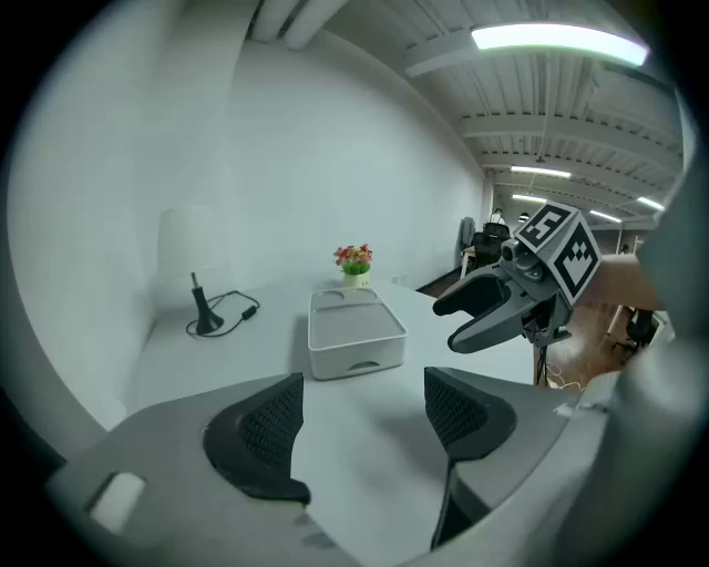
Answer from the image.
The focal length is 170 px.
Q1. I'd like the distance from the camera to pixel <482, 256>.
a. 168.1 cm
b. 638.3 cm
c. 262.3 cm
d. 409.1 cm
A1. a. 168.1 cm

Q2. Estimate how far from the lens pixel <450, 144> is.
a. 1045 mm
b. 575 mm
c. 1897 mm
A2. c. 1897 mm

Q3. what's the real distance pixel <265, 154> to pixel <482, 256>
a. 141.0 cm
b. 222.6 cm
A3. b. 222.6 cm

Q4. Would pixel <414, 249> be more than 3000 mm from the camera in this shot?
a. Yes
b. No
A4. b. No

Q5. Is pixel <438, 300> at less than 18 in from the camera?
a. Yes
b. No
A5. a. Yes

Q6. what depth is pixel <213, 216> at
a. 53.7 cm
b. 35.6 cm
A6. a. 53.7 cm

